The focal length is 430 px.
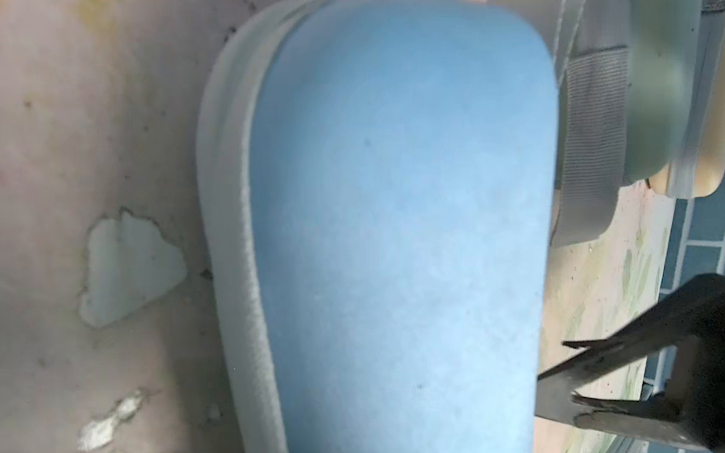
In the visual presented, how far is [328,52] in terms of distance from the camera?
0.217ft

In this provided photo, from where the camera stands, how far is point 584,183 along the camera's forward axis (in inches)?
7.70

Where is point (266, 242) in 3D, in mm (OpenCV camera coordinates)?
(-15, 3, 67)

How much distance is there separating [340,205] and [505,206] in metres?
0.035

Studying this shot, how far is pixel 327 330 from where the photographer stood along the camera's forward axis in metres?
0.068

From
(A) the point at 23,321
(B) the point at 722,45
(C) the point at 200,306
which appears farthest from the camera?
(B) the point at 722,45

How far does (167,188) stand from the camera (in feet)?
0.268

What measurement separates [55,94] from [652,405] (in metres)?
0.216

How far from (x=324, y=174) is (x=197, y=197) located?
0.035 m

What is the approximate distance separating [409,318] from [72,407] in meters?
0.062

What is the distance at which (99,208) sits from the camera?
0.073m

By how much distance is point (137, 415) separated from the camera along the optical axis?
77mm

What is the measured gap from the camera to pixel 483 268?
0.273ft

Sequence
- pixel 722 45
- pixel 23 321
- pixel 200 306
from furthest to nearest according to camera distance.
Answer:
pixel 722 45 > pixel 200 306 > pixel 23 321

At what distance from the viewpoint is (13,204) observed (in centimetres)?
6.4

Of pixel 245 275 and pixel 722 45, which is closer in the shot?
pixel 245 275

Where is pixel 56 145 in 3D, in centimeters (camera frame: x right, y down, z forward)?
(-5.0, -1.2, 6.9)

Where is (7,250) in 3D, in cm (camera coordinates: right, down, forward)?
(-5.6, 0.3, 6.3)

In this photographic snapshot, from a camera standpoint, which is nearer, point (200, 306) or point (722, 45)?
point (200, 306)

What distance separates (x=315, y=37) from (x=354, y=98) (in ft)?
0.034

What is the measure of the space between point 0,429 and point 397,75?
3.27 inches

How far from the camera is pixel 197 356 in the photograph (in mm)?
87

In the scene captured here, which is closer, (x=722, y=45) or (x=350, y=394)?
(x=350, y=394)
